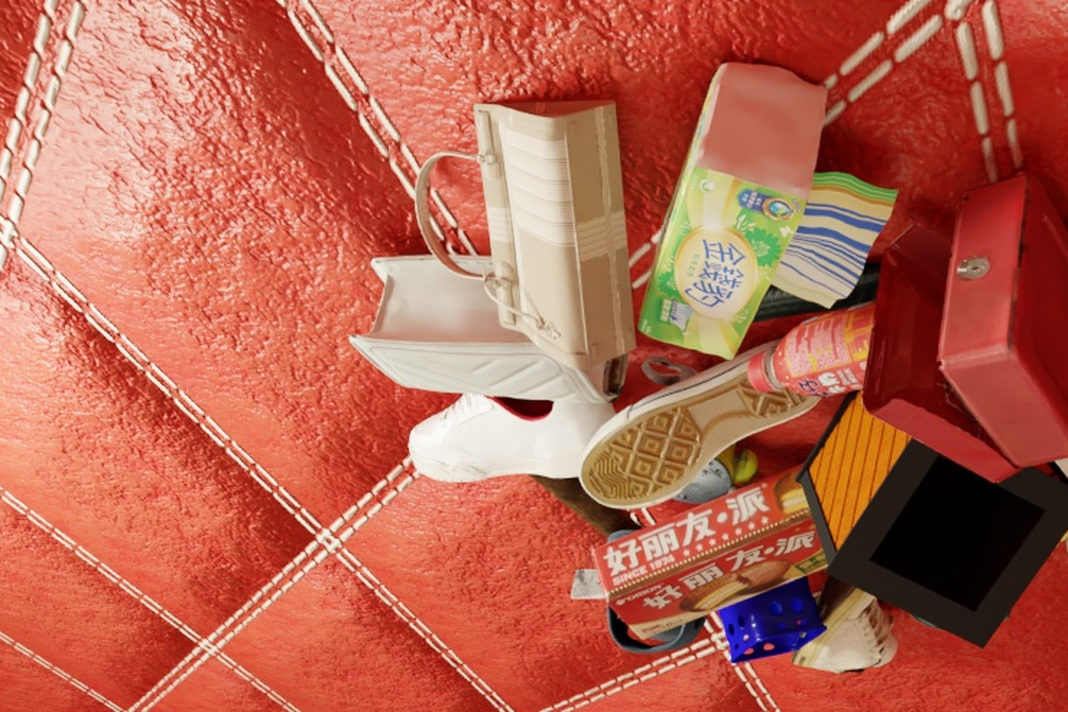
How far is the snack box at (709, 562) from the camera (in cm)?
125.2
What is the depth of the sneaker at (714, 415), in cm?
113.3
